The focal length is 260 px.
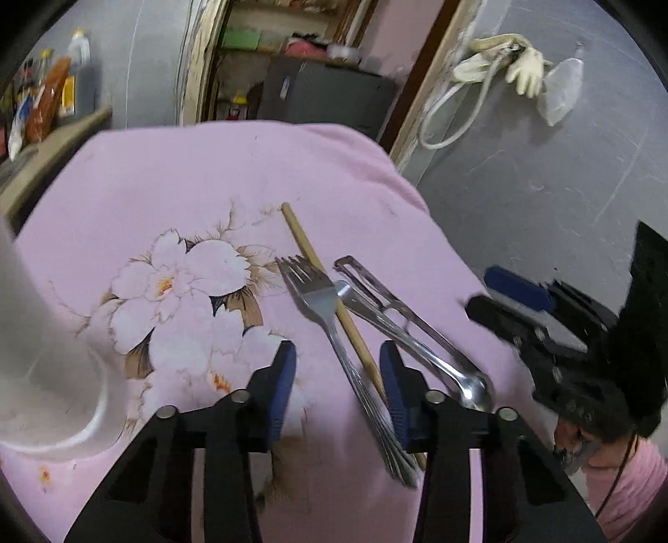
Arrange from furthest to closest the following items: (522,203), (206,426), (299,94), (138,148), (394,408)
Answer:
(299,94) > (522,203) > (138,148) > (394,408) > (206,426)

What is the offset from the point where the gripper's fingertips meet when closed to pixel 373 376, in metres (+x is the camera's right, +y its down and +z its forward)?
(0.023, 0.022, 0.015)

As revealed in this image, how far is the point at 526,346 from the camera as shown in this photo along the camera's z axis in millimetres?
109

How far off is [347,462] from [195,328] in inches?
4.31

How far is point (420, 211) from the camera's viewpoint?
0.297 metres

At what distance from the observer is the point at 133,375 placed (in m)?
0.096

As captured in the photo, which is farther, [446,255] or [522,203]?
[522,203]

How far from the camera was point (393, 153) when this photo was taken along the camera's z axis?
84.8 cm

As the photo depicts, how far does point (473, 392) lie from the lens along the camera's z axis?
0.144 metres

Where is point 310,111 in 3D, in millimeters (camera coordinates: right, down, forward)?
(-103, -712, 901)

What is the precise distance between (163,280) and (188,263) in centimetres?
2.2

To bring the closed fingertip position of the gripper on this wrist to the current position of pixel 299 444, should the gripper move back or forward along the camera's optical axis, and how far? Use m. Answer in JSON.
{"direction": "back", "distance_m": 0.022}

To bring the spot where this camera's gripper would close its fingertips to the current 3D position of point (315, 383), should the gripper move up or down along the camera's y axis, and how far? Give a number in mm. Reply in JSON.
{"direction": "down", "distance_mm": 21}

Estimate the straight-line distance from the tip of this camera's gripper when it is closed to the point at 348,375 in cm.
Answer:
2.4

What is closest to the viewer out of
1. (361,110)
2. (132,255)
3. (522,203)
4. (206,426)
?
(206,426)

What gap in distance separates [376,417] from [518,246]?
2.352ft

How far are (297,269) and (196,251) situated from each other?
7.4 cm

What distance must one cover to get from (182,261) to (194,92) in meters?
0.596

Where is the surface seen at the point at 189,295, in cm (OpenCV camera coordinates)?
(-8.9, 0.8, 13.8)

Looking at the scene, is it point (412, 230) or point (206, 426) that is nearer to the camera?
point (206, 426)

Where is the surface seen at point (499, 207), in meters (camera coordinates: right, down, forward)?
(0.501, -0.226, 0.641)

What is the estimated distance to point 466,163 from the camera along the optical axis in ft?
2.354

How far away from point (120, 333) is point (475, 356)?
0.248 meters

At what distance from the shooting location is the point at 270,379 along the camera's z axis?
0.087 meters

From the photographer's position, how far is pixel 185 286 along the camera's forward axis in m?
0.141

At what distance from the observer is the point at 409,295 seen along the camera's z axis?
0.199m

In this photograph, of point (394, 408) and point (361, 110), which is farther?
point (361, 110)
